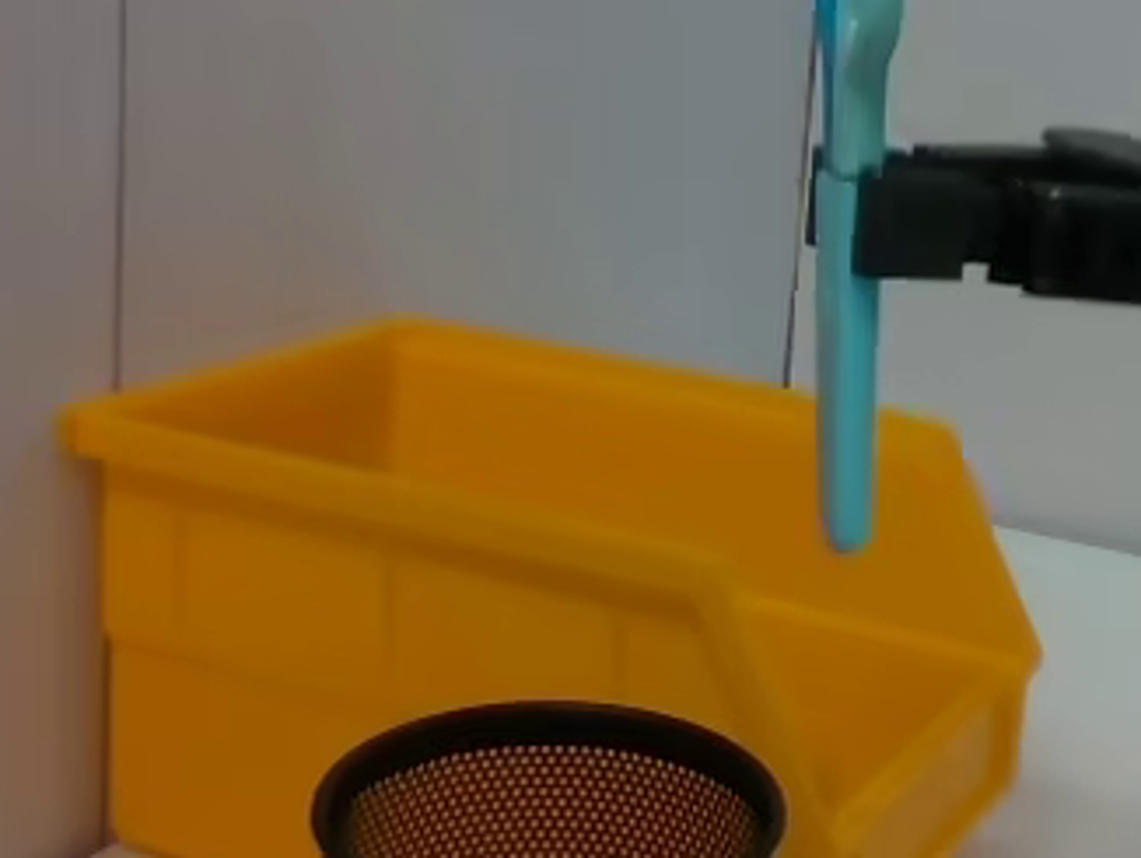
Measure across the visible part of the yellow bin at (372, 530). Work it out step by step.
Actual size ≈ 23.8 cm
Opposite edges: (103, 566), (1021, 722)
Size in the image = √((1021 - 103)² + (722 - 566)²) = 931 px
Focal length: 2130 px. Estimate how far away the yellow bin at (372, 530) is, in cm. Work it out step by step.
Depth = focal length × actual size / size in the image = 2130 × 23.8 / 931 = 54.5 cm
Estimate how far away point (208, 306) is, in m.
0.57
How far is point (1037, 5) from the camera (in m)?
0.86
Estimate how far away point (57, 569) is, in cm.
53.4
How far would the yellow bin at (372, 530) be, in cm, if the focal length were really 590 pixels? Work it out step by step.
Depth = focal length × actual size / size in the image = 590 × 23.8 / 931 = 15.1 cm
